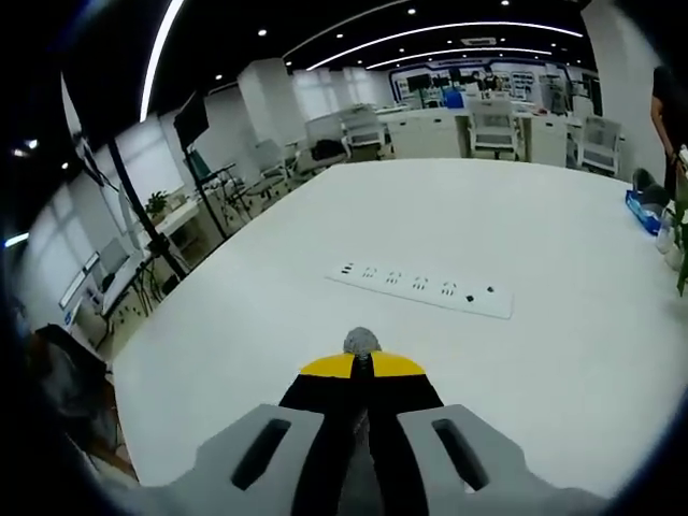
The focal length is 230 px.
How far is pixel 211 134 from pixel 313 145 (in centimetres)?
271.2

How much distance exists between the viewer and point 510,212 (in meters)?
0.387

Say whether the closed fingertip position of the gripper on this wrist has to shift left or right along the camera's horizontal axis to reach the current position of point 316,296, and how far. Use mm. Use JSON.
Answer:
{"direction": "left", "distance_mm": 73}

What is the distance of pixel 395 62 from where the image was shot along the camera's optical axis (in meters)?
4.937

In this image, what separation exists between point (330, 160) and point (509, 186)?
204.0 centimetres

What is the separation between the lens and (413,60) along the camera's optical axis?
4.609m

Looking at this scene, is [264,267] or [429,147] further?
[429,147]

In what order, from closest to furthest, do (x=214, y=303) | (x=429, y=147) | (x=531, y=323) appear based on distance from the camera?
1. (x=531, y=323)
2. (x=214, y=303)
3. (x=429, y=147)

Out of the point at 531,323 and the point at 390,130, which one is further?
the point at 390,130

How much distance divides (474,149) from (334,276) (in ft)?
7.422

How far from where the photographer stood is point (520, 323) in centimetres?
21.3

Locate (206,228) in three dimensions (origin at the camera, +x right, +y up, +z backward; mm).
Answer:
(-1886, 287, -2440)

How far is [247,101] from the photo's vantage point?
333.9 cm

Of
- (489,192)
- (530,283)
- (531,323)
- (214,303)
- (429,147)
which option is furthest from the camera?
(429,147)

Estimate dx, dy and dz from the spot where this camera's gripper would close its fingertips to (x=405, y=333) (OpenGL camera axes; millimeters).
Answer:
(49, -45, -132)

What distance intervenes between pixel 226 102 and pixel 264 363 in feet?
17.165

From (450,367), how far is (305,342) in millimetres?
187

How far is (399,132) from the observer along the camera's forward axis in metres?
2.263

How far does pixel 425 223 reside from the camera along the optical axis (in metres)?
0.434

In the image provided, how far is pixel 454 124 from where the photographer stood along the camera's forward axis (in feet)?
6.178

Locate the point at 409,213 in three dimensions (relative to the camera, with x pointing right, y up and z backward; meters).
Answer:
(0.115, 0.082, -0.480)

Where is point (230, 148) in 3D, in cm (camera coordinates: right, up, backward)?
(-253.6, 207.3, -378.4)

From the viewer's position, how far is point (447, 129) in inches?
76.85

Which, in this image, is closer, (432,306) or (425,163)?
(432,306)

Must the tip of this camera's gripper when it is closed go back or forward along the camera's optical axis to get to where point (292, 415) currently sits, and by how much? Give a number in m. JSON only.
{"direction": "back", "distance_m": 0.072}

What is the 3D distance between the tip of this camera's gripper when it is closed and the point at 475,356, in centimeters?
15.6

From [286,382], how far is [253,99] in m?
4.640
